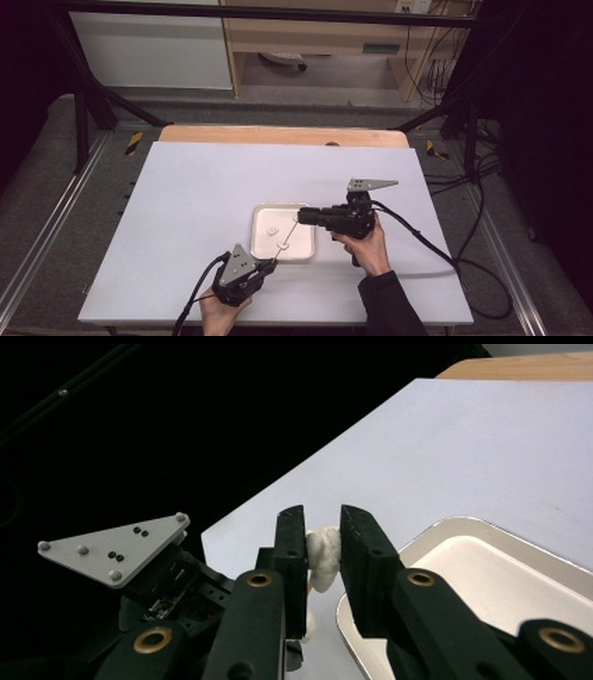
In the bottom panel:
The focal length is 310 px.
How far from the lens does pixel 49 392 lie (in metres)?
0.955

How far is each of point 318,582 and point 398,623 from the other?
37 millimetres

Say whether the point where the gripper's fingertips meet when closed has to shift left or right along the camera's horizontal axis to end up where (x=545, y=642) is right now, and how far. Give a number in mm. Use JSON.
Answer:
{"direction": "right", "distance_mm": 35}

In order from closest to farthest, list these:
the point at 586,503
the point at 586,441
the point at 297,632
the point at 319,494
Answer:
1. the point at 297,632
2. the point at 586,503
3. the point at 586,441
4. the point at 319,494

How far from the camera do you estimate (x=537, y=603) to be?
200 millimetres

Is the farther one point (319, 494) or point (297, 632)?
point (319, 494)

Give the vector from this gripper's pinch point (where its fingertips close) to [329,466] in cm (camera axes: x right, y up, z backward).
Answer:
(4.6, 8.1, -39.2)

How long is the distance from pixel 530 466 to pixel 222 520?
0.461m

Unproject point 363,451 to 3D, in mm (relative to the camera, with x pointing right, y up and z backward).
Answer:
(106, 96, -482)

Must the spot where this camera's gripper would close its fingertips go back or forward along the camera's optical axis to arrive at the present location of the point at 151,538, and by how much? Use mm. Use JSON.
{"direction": "forward", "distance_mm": 78}

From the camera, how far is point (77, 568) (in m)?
0.178

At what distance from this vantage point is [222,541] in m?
0.506

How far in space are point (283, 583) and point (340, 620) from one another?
20.6cm

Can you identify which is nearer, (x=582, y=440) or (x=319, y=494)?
(x=582, y=440)

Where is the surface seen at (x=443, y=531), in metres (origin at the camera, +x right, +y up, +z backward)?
(0.132, -0.019, -0.273)

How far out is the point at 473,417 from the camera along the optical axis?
394 mm

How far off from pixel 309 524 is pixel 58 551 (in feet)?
0.916

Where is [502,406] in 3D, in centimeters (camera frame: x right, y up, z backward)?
(25.8, 13.2, -37.7)

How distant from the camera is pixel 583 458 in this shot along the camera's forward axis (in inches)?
10.41

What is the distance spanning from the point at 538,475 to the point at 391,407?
31.3 centimetres

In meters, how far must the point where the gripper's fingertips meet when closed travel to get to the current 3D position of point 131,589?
0.137

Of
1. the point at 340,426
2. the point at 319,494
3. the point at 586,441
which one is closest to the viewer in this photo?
the point at 586,441

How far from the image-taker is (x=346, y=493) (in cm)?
42.0

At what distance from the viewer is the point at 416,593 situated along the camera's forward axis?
0.064 meters

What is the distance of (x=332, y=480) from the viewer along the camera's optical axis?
18.39 inches

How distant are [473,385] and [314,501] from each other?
0.964 ft

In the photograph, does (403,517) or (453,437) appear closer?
(403,517)
